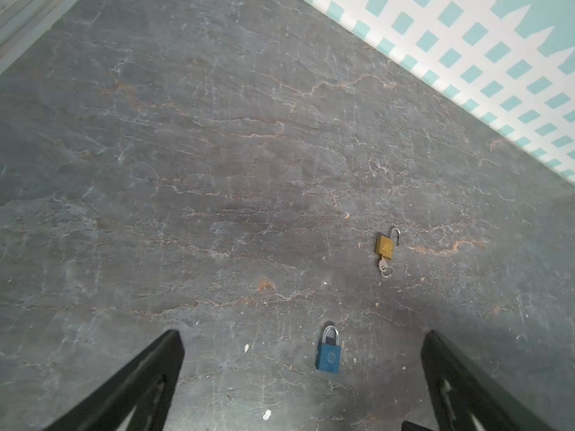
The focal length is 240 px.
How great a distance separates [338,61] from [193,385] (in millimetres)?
461

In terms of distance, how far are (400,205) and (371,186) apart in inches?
2.19

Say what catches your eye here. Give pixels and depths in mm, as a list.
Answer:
- grey floor (282, 359): 255 mm
- brass padlock (385, 246): 319 mm

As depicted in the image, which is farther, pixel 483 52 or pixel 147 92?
pixel 483 52

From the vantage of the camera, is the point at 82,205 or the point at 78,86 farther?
the point at 78,86

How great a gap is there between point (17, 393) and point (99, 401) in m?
0.214

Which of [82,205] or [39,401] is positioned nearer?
[39,401]

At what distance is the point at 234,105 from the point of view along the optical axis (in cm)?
31.4

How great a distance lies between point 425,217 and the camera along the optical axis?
372mm

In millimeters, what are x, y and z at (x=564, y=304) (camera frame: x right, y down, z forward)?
(528, 159, 432)

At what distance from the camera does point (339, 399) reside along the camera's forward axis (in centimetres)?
26.2

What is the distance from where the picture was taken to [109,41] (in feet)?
0.933

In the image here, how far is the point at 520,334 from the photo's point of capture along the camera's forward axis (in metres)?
0.374

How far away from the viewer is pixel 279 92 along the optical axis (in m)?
0.343

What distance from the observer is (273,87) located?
1.122 ft

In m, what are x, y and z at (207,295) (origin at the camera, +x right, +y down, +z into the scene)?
(-0.079, 0.075, 0.248)

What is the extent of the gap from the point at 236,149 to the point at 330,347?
23.9 cm

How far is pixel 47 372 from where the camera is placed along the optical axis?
20.1 centimetres
